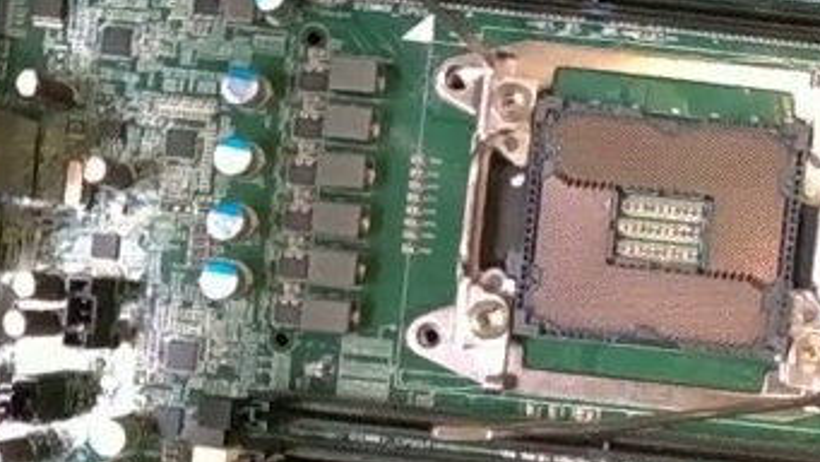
Query: Which side of the frame should the arm head for if it wants to avoid the CPU socket: right or left?
Result: Left.
Query: Suppose a fan blew on the CPU socket from the side that faces away from the centre of the picture. Which way would it get pushed, right or left?
Result: Left.
